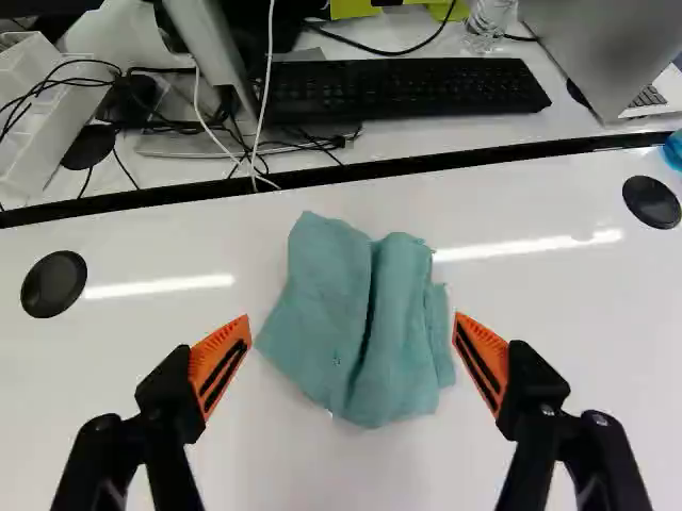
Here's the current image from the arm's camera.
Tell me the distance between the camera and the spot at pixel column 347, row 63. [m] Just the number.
0.406
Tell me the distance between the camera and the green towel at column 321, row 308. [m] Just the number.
0.274
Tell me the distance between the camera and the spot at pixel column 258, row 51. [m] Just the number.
0.397
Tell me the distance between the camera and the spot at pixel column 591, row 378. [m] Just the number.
0.281
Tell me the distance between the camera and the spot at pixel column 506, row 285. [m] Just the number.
0.317
